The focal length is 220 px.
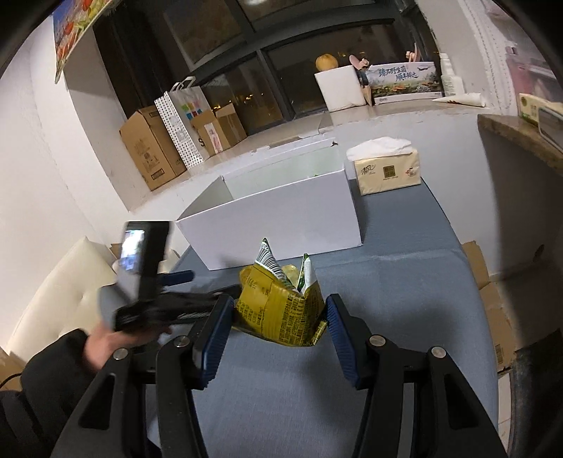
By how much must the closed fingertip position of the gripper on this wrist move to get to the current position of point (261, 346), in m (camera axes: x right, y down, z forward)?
(-0.020, 0.084, 0.106)

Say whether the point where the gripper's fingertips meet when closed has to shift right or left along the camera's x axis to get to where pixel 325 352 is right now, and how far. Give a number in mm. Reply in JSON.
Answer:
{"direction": "right", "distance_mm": 49}

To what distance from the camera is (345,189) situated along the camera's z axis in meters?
0.25

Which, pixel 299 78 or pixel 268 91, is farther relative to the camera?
pixel 268 91

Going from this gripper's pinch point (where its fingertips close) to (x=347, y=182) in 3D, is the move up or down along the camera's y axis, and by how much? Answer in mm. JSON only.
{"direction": "up", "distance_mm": 111}

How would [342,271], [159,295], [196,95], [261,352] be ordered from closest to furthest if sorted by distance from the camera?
[159,295]
[261,352]
[342,271]
[196,95]

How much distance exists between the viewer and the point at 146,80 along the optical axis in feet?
2.87

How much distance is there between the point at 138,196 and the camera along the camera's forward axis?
916 millimetres

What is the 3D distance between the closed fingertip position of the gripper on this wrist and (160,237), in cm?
13.4

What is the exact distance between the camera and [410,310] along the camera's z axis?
193 mm

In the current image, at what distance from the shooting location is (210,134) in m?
0.86

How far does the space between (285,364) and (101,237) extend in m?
1.48

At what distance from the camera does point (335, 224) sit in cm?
28.6

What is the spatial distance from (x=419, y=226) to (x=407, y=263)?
0.08 meters

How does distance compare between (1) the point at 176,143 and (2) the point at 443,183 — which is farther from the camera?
(1) the point at 176,143

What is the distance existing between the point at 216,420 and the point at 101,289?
0.659ft

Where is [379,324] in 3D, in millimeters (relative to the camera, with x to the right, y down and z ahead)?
(108, 85, 199)

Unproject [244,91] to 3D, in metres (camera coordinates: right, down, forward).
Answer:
(-0.173, -0.792, 0.915)

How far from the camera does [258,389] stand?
19.1 centimetres

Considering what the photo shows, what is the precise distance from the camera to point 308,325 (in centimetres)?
10.1

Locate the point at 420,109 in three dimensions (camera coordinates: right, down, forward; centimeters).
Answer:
(37.5, -35.1, 39.2)

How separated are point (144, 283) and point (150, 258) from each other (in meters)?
0.02

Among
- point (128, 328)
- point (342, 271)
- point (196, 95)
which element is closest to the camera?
point (128, 328)

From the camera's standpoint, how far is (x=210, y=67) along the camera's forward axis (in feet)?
2.67

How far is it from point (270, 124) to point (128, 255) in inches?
40.97

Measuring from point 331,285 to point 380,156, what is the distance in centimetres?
25.7
